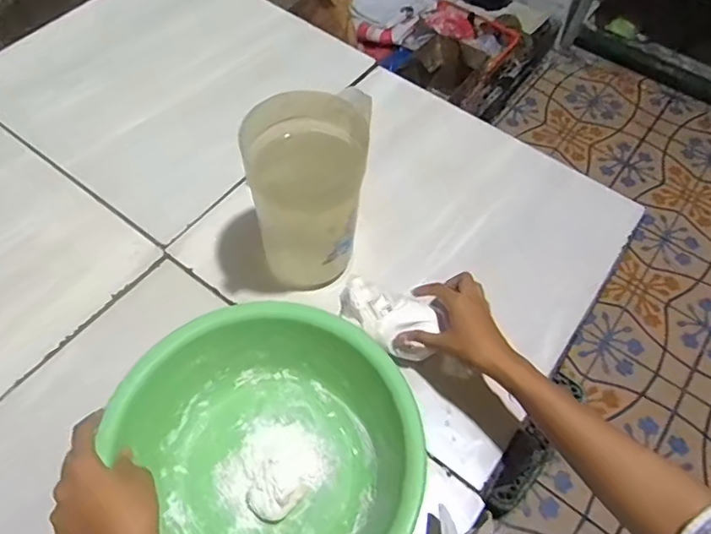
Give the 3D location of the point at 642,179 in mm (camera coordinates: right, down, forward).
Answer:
(1061, -323, 1942)

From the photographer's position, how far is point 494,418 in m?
0.605

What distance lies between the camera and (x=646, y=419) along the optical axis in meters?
1.472

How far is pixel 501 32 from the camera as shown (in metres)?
2.060

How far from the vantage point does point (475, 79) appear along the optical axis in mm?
1764

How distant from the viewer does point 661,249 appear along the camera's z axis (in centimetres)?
177.9

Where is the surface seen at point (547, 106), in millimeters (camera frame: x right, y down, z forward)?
(781, -650, 2134)

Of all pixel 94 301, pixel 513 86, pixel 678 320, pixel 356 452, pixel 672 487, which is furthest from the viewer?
pixel 513 86

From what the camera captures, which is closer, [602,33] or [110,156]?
[110,156]

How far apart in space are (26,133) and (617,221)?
34.35 inches

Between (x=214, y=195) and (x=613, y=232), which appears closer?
(x=613, y=232)

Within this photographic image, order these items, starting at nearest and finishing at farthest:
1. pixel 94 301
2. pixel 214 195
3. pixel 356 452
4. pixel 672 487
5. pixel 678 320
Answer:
pixel 672 487
pixel 356 452
pixel 94 301
pixel 214 195
pixel 678 320

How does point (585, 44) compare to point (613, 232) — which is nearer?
point (613, 232)

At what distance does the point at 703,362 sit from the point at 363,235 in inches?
52.55

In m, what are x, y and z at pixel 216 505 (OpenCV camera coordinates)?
(-0.143, 0.246, 0.542)

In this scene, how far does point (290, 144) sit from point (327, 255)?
13.7 centimetres

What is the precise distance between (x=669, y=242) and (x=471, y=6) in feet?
3.887

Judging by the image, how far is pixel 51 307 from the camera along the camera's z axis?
71.2 cm

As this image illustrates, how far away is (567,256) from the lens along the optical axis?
2.381 ft

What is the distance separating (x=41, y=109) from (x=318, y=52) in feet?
1.392

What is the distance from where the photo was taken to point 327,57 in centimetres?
86.6

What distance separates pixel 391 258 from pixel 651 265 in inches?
52.99

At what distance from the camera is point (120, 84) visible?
78.2cm
